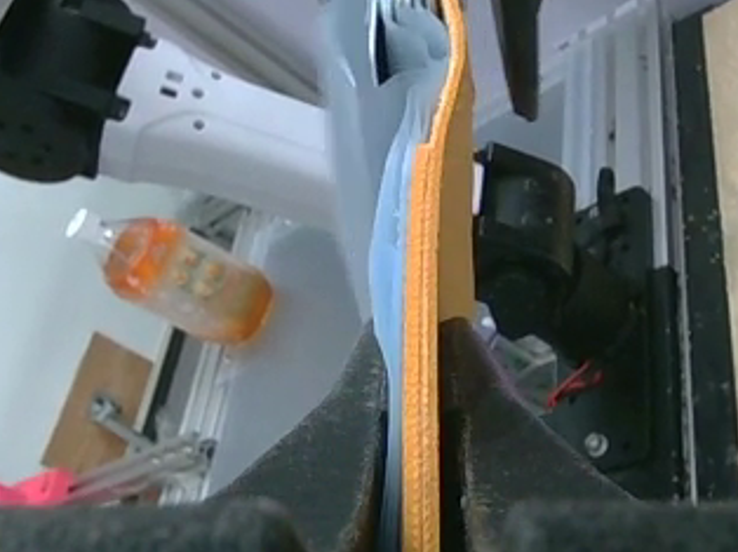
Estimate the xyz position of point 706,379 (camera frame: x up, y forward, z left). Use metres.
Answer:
(-0.060, 0.526, -0.196)

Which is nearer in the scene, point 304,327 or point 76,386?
point 304,327

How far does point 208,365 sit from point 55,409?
2039mm

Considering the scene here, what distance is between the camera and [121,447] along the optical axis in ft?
9.85

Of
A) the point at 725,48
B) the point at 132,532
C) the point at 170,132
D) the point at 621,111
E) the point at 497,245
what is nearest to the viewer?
the point at 132,532

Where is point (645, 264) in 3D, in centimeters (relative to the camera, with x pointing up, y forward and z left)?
(0.8, 59.0, -17.9)

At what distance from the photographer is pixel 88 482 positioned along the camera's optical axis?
3.438ft

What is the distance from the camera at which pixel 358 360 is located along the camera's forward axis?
12.0cm

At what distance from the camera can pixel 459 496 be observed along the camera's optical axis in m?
0.08

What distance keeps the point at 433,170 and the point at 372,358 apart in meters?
0.03

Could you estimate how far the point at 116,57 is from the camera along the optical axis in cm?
45.5

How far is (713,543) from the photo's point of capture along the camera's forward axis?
0.03 meters

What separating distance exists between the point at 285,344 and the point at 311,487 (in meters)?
0.83

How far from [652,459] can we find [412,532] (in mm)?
470

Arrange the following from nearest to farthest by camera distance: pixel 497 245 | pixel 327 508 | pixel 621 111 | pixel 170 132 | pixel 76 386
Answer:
pixel 327 508 < pixel 170 132 < pixel 497 245 < pixel 621 111 < pixel 76 386

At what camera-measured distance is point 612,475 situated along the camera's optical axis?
21.16 inches

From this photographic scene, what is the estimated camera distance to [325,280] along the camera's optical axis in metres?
0.91

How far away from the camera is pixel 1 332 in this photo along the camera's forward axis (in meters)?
2.81

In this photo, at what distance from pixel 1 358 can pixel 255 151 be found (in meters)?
2.56

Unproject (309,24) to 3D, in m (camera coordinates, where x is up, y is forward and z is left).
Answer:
(0.220, 0.801, 0.052)

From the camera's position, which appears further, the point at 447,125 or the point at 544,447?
the point at 447,125

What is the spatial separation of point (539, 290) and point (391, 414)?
425mm

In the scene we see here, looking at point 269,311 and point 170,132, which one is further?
point 269,311
